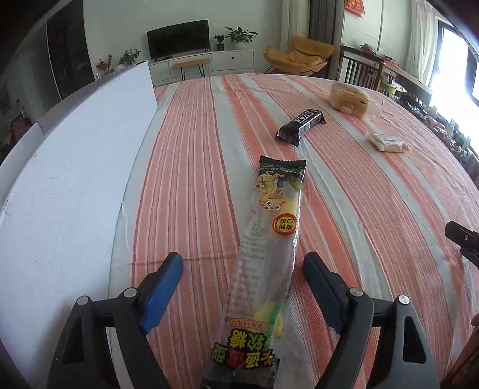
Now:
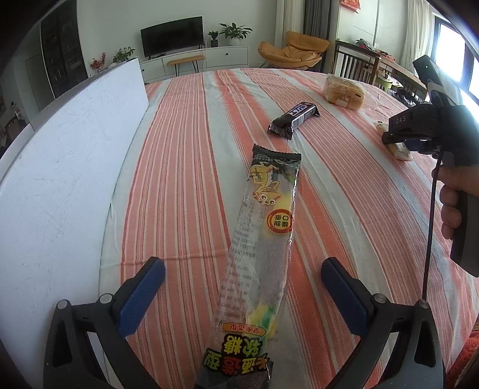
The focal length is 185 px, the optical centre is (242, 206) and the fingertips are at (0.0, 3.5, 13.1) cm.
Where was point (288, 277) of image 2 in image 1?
[294, 277]
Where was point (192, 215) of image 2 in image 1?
[203, 218]
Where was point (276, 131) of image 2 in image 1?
[283, 138]
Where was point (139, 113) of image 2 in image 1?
[148, 117]
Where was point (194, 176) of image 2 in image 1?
[205, 180]
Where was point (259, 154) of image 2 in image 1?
[265, 164]
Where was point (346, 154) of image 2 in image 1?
[351, 161]
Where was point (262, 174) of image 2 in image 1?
[268, 182]
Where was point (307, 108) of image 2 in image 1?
[313, 115]
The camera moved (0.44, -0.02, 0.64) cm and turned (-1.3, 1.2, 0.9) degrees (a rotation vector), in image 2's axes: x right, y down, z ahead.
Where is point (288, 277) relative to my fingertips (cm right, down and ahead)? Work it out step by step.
Same point in image 1: (294, 277)
Lens distortion: small
Corrected for the turn = (294, 277) rotated by (1.3, -1.2, -0.9) degrees = (290, 271)
Shift in y = 271 - 277 = -6 px, too small to triangulate
Depth by eye ~ 10.7 cm
Right of the camera ~ 2.9 cm
Down from the camera ~ 4.5 cm
Offset = (right, down, depth) - fingertips = (2.9, 4.5, 10.7) - (0.0, 3.5, 13.1) = (2.9, 1.0, -2.4) cm
If I closed now, would that point be between the fingertips? maybe
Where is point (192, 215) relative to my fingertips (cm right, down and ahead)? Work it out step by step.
Same point in image 1: (203, 218)
Lens distortion: small
Corrected for the turn = (203, 218) rotated by (1.3, -1.2, -0.9) degrees = (199, 214)
Shift in x = 199 - 192 = 7 px, too small to triangulate
Depth by eye ~ 13.6 cm
Right of the camera = (x - centre x) * depth / focal length = (192 - 242) * 13.6 / 185 = -3.7 cm
Down from the camera = (y - centre y) * depth / focal length = (215 - 206) * 13.6 / 185 = 0.7 cm
Offset = (right, down, depth) - fingertips = (-3.7, 0.7, 13.6) - (0.0, 3.5, 13.1) = (-3.7, -2.8, 0.5) cm
If I closed now, would that point be between the fingertips? no
